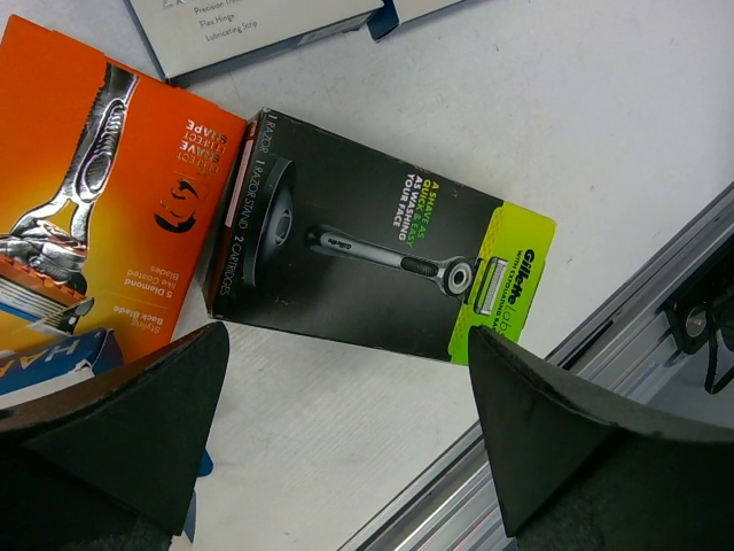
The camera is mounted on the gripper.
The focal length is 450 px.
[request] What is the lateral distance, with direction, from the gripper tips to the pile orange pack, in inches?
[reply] 4 inches left
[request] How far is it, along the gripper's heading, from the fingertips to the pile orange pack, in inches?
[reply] About 3 inches
